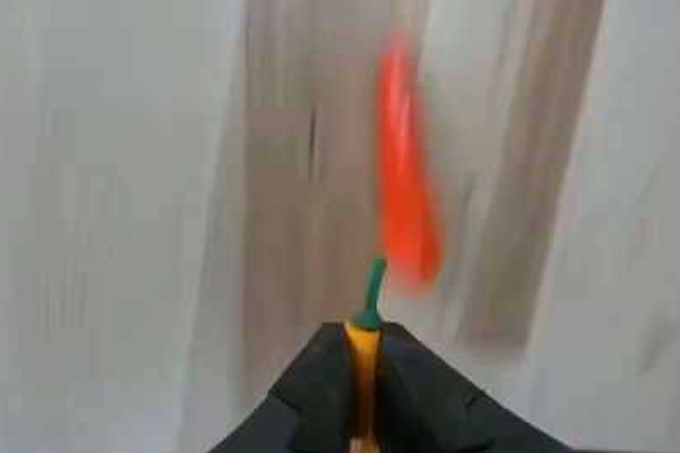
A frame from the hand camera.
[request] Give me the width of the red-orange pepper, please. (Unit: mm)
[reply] 11 millimetres
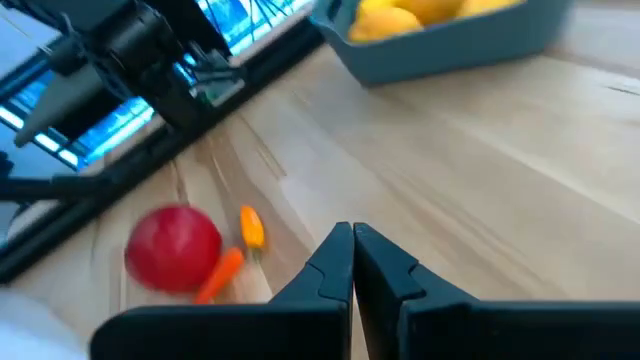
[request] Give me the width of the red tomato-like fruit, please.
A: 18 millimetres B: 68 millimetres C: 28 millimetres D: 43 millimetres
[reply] B
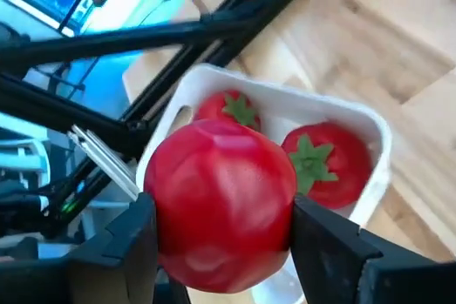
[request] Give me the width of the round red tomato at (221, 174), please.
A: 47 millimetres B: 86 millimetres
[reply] A
